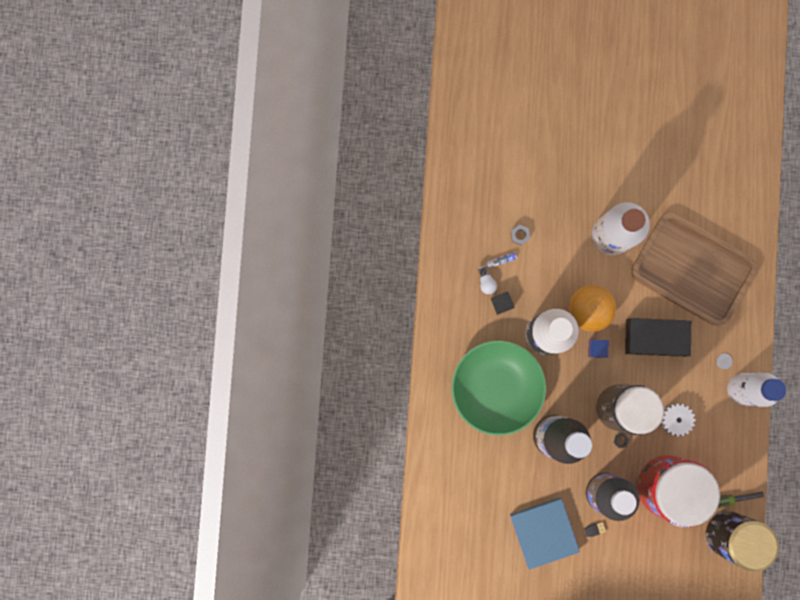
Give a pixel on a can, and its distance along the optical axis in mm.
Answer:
[742, 540], 1454 mm

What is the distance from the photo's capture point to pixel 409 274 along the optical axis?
97.66 inches

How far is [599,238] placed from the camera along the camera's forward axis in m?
1.559

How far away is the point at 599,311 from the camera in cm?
153.8

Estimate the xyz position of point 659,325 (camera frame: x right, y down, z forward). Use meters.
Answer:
(0.369, 0.036, 1.564)

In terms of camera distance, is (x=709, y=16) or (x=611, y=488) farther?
(x=709, y=16)

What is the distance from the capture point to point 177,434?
245.5 cm

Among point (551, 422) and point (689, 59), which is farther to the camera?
point (689, 59)

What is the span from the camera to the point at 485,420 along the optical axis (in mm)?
1574

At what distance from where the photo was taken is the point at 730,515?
5.024ft

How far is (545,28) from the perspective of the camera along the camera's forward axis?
1.628 meters

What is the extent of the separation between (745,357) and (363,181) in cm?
113.1

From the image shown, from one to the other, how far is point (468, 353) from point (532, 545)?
28.6cm

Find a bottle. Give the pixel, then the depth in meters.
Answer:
[612, 496], 1.463 meters

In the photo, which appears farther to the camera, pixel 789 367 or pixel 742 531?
pixel 789 367

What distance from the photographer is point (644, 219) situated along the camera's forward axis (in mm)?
1457

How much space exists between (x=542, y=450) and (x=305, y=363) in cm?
64.3

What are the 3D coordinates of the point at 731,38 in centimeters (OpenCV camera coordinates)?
(49.1, -38.7, 162.7)

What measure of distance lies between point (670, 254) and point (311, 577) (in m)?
1.226
